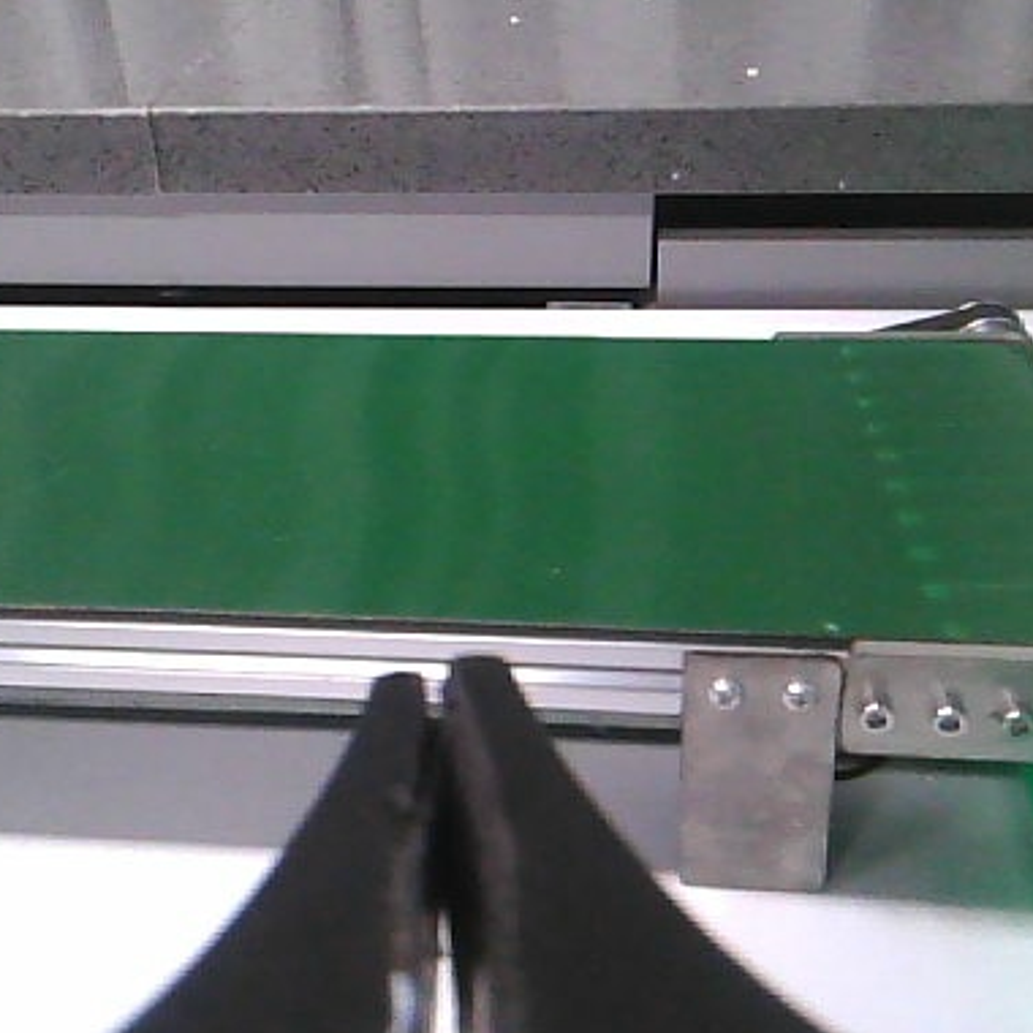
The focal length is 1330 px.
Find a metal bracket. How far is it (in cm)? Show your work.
Pixel: (759, 716)
Endpoints: (684, 767), (834, 770)
Size in pixels = √((834 − 684)² + (770 − 767)²) = 150 px
True size ≈ 3.2 cm
Distance from the camera = focal length × true size / size in pixels = 1330 × 3.2 / 150 = 28.4 cm
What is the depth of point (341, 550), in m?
0.322
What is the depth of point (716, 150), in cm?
52.7
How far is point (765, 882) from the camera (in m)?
0.305
